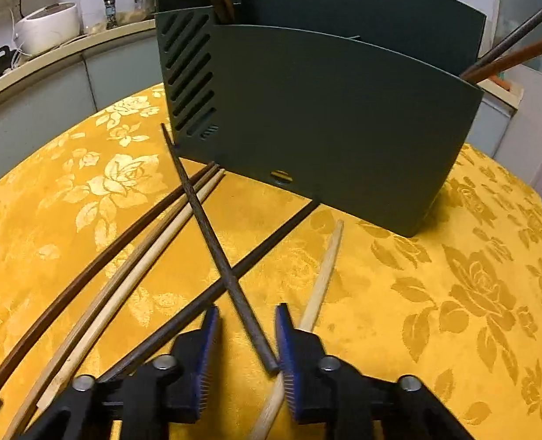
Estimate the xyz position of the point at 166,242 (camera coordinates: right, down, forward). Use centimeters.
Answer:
(-6.2, 1.3, 15.2)

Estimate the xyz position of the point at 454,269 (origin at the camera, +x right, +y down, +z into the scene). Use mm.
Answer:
(130, 31, 156)

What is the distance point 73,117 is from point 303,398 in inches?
34.74

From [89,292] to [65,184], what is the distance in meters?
0.131

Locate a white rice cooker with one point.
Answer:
[48, 26]

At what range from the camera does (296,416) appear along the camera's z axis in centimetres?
5.9

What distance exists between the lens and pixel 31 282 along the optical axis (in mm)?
121

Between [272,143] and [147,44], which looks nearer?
[272,143]

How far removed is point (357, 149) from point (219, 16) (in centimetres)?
11.4

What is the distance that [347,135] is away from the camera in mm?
148

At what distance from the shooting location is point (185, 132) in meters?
0.201

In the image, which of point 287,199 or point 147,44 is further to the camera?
point 147,44

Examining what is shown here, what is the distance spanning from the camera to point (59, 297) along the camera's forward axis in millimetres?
117

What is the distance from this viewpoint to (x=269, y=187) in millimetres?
197

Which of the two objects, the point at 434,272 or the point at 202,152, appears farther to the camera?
the point at 202,152

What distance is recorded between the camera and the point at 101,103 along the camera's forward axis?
0.683 meters

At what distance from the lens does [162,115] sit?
0.286 metres

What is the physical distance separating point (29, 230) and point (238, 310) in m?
0.180
